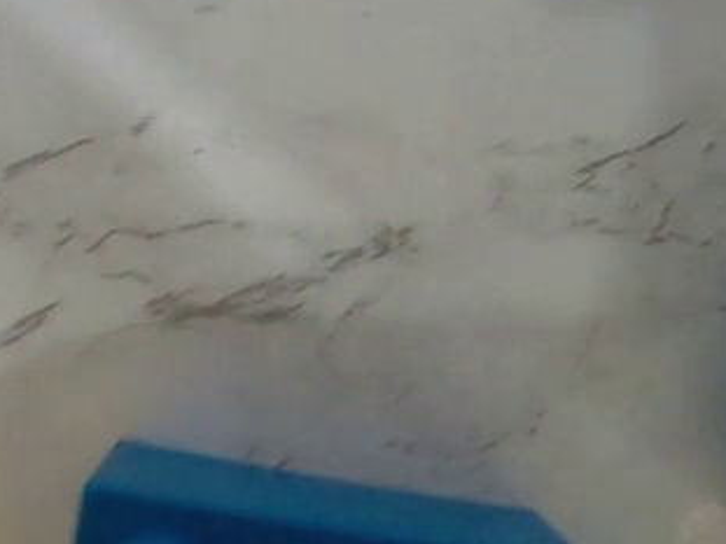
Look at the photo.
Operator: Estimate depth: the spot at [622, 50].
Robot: around 0.102 metres
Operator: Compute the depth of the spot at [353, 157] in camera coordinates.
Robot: around 0.099 metres
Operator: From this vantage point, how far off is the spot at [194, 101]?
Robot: around 0.097 metres
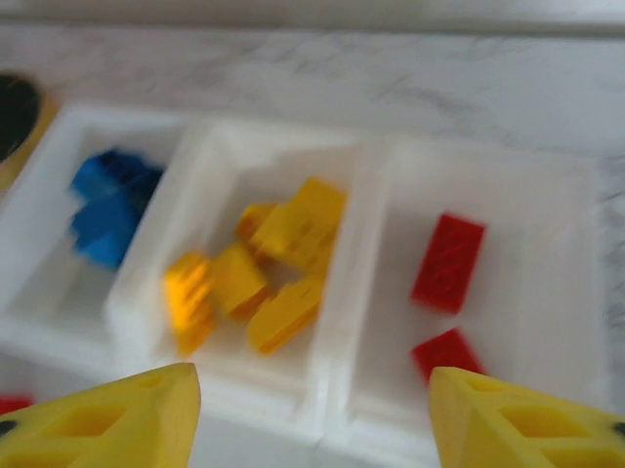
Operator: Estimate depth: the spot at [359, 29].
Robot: around 0.401 metres
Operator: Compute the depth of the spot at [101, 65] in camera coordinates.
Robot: around 0.429 metres
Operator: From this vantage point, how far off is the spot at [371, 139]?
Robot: around 0.235 metres
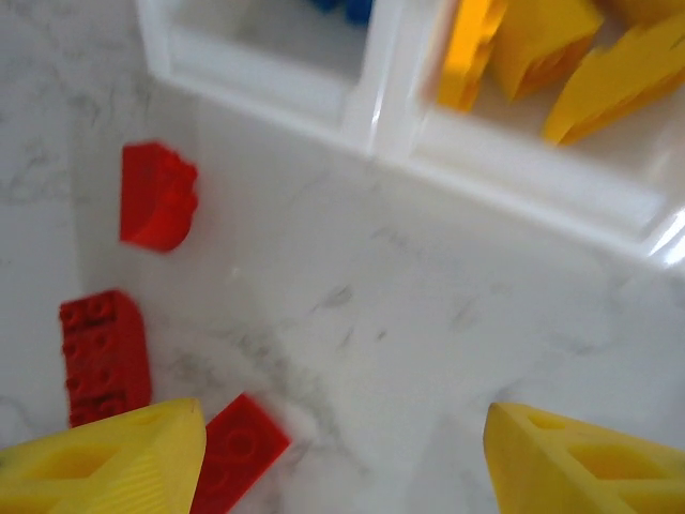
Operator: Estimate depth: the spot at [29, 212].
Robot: around 0.241 metres
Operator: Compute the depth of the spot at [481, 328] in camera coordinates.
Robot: around 0.187 metres
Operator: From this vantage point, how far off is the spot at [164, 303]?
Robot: around 0.216 metres
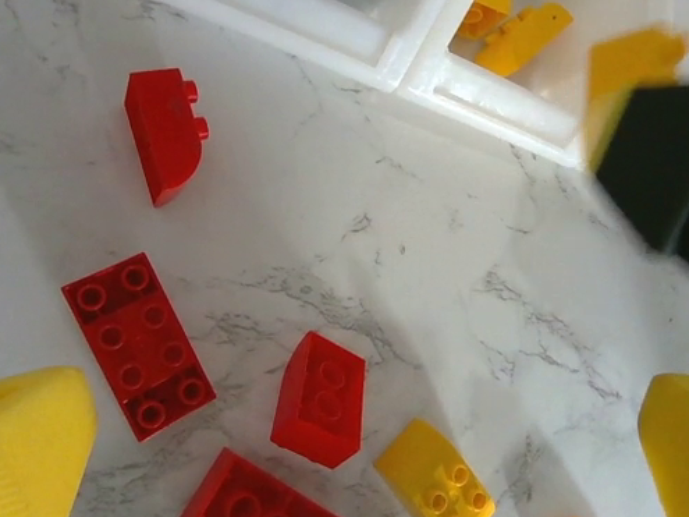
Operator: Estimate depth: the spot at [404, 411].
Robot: around 0.273 metres
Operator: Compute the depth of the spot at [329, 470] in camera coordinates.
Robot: around 0.253 metres
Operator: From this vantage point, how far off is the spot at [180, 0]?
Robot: around 0.218 metres
